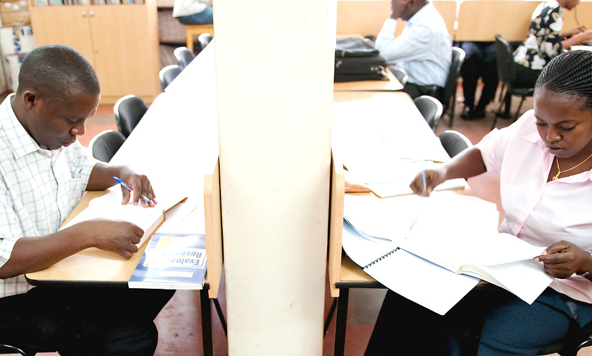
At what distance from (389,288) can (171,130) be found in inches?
57.3

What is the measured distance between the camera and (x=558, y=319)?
154 cm

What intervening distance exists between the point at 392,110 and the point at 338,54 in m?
0.68

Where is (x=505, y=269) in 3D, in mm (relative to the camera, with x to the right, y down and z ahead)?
(534, 234, 1361)

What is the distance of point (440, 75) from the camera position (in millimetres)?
3961

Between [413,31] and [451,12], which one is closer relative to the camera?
[413,31]

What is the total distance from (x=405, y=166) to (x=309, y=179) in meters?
0.73

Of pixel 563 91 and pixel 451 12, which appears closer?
pixel 563 91

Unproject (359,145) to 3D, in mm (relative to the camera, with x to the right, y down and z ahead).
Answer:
(276, -144, 2332)

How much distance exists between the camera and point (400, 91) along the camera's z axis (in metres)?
3.33

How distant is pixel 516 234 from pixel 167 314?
1577mm

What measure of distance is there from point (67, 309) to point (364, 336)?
1307 millimetres

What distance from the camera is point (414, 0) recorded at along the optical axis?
3.89 meters

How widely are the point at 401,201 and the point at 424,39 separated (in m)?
2.36

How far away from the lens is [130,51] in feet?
17.9

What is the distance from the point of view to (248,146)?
137 cm

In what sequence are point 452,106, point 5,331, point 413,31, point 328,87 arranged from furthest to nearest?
point 452,106, point 413,31, point 5,331, point 328,87

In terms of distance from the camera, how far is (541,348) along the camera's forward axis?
5.11 ft

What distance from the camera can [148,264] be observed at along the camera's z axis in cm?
141

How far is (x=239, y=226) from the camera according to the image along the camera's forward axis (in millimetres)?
1459

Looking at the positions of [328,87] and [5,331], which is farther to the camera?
[5,331]

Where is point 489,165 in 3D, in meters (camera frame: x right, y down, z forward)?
(0.69, -0.04, 1.91)

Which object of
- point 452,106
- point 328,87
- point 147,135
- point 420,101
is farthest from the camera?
point 452,106
